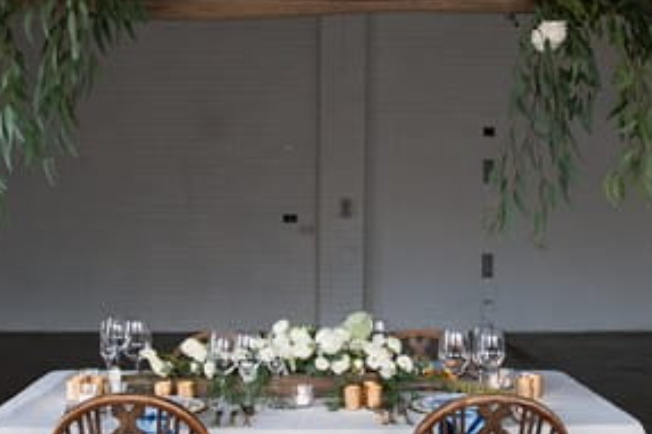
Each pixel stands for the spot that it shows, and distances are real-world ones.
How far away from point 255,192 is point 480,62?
2.67 metres

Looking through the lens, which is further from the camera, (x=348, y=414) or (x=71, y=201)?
(x=71, y=201)

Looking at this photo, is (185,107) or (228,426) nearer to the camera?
(228,426)

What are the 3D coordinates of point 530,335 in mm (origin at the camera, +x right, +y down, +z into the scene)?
(2106, 1217, 9731)

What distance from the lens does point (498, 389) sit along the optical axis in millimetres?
2846

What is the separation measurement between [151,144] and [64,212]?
112 cm

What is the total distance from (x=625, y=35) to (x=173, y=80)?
25.7ft

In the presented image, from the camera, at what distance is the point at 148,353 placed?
116 inches

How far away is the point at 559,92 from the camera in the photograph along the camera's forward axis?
240 centimetres

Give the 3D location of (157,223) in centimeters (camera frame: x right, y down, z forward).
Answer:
(-172, 7, 974)

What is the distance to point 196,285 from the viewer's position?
9.73 meters

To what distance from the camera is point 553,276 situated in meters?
9.90

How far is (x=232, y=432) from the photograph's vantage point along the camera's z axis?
8.35 ft

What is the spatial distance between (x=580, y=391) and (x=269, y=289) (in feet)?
22.5

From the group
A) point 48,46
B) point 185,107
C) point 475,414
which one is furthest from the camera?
point 185,107

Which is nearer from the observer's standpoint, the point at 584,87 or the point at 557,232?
the point at 584,87

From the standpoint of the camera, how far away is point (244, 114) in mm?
9725

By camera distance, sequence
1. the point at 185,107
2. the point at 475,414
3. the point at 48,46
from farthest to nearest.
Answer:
1. the point at 185,107
2. the point at 475,414
3. the point at 48,46

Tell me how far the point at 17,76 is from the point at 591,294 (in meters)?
8.70

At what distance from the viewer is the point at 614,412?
2742 millimetres

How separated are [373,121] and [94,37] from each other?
25.3ft

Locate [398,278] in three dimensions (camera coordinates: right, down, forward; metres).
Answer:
(0.75, 0.63, 9.79)

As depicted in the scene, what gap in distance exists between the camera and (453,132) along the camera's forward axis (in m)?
9.82
